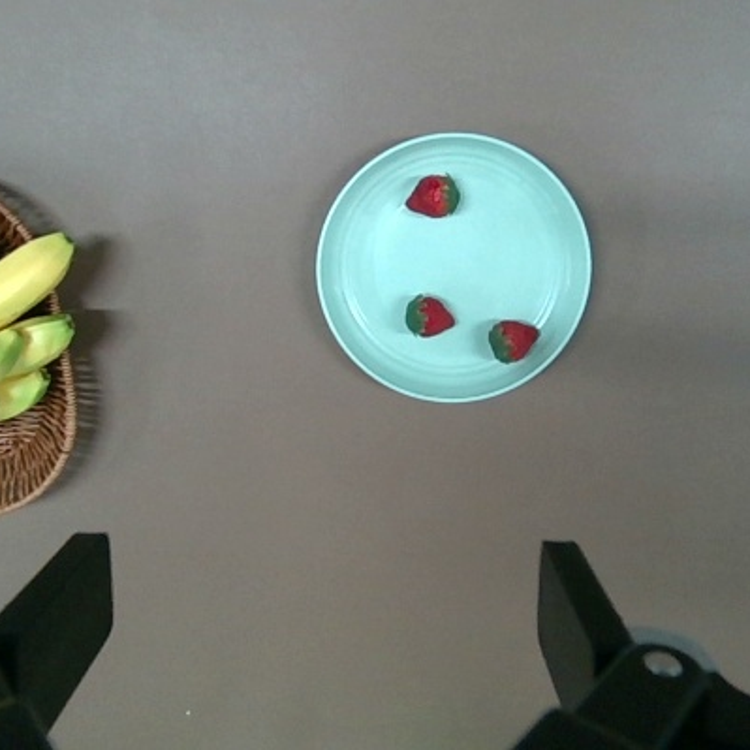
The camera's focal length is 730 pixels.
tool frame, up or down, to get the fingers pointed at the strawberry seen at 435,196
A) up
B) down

A) up

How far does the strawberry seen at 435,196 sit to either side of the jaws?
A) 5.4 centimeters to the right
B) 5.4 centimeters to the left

A) 5.4 centimeters to the right

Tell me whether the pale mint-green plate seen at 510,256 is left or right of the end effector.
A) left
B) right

B) right

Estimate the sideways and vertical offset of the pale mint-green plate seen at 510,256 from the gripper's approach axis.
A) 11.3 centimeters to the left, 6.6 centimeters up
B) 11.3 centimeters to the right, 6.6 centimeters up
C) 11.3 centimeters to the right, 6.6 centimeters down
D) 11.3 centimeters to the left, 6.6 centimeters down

B) 11.3 centimeters to the right, 6.6 centimeters up

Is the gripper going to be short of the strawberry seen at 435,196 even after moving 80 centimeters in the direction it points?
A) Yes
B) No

B) No

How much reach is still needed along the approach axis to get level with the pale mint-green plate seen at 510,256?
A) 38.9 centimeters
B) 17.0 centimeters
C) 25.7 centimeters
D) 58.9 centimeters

A) 38.9 centimeters

